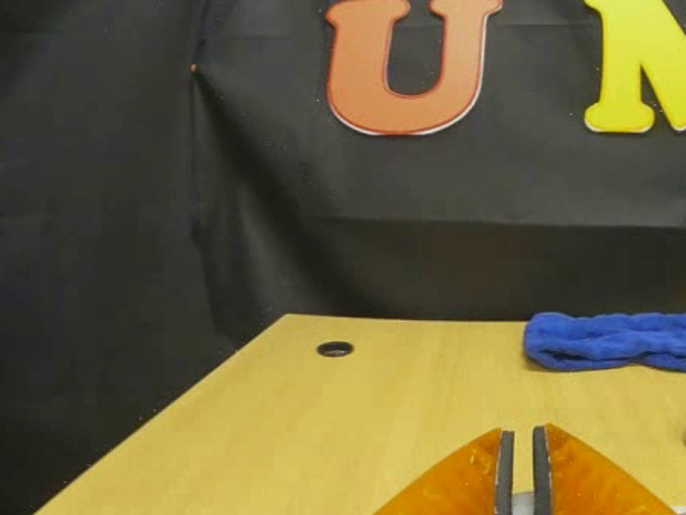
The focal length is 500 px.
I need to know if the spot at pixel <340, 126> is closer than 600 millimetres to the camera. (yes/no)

No.

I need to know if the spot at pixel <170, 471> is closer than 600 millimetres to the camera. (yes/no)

Yes.

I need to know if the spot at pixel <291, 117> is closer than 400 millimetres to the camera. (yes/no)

No.

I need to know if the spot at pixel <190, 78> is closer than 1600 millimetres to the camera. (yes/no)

Yes.

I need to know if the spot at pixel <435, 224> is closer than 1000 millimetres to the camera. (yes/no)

Yes.

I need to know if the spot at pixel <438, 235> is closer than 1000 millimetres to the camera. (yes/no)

Yes.

